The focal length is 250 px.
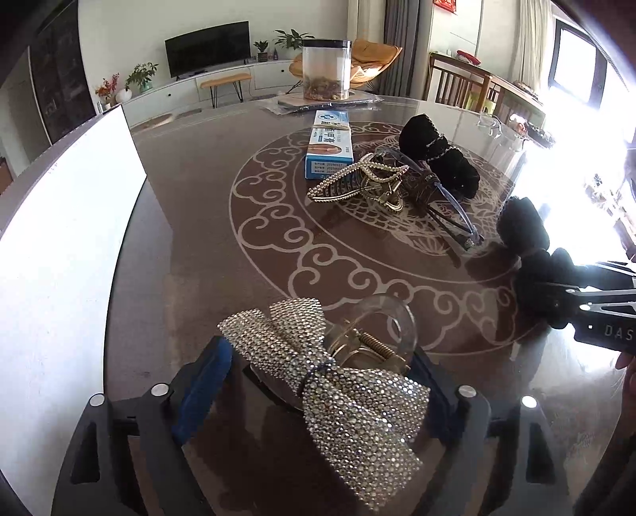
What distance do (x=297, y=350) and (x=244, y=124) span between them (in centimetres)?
33.5

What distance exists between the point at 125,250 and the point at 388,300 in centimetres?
20.5

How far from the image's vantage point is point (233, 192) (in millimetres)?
197

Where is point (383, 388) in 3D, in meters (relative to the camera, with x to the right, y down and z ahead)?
(0.025, 0.039, 0.076)

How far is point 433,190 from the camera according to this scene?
0.178m

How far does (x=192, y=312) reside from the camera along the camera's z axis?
0.132 m

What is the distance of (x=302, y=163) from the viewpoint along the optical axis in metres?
0.224

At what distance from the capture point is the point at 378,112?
0.344 m

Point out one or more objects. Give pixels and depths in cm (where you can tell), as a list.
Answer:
- white panel (59,278)
- blue-white box (329,147): 20.0 cm
- glass table (190,253)
- velvet bow (521,226)
- rhinestone bow hair clip (349,393): 7.6 cm
- lidded jar (326,69): 29.9 cm

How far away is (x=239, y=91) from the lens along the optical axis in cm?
190.7

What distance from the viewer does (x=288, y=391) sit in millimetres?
110

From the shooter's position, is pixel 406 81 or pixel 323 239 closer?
pixel 323 239

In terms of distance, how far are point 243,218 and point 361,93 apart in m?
0.408

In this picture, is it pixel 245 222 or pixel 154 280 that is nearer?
pixel 154 280

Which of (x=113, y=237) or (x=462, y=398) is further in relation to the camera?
(x=113, y=237)

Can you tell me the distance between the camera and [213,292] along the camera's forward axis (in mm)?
141

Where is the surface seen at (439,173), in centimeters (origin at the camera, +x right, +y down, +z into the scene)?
(12.2, -9.8, 19.7)

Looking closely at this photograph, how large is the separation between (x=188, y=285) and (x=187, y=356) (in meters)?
0.047
